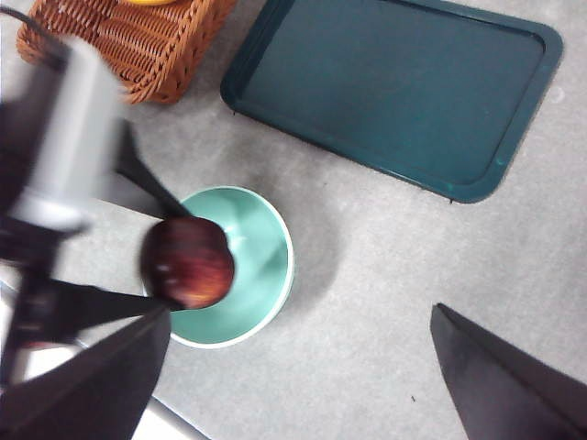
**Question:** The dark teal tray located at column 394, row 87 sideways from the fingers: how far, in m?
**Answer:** Probably 0.08 metres right.

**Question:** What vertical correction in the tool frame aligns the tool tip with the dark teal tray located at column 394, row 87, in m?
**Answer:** Move 0.05 metres up.

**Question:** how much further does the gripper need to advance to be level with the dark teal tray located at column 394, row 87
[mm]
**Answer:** Approximately 275 millimetres.

